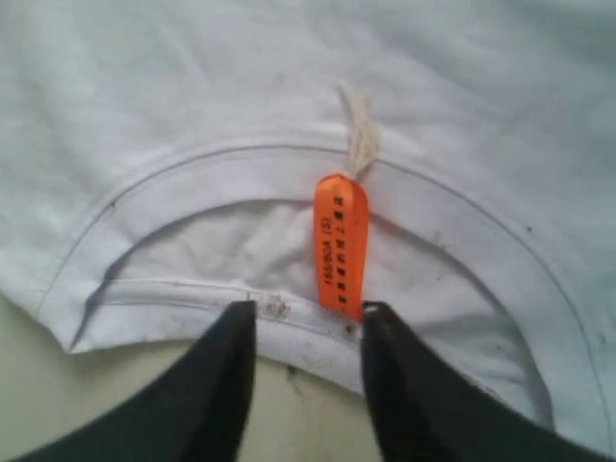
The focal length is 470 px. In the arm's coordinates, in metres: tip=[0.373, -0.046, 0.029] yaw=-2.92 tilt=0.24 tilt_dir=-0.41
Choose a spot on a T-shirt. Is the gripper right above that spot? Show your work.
T-shirt: at (174, 130)
Going straight down, the gripper lands at: (332, 284)
Offset right in the picture: about -0.059 m
Offset up in the picture: about 0.048 m
Picture right, in the arm's axes = (cos(yaw), sin(yaw)) = (cos(-2.92), sin(-2.92)) = (-0.976, -0.220)
Picture up, in the arm's axes = (-sin(yaw), cos(yaw)) = (0.220, -0.976)
Move = offset right * picture right + offset up * picture up = -0.059 * (-0.976, -0.220) + 0.048 * (0.220, -0.976) = (0.068, -0.034) m
Target = tip + move = (0.373, -0.046) + (0.068, -0.034) = (0.441, -0.080) m
Distance to move = sqrt(0.068^2 + (-0.034)^2) = 0.076 m
Lined up (within 0.02 m)? 0.076 >= 0.02, so no
